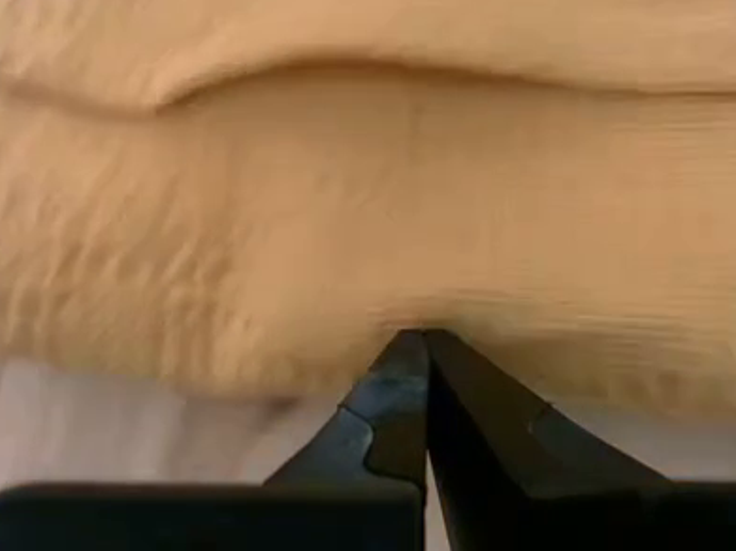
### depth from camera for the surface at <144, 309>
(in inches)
approximately 4.8 in

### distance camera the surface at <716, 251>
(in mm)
approximately 102 mm

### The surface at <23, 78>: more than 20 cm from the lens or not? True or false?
false

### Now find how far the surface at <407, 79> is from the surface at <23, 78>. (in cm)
approximately 8.2 cm

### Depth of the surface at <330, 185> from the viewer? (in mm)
approximately 117 mm

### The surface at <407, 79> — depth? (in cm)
approximately 11.6 cm

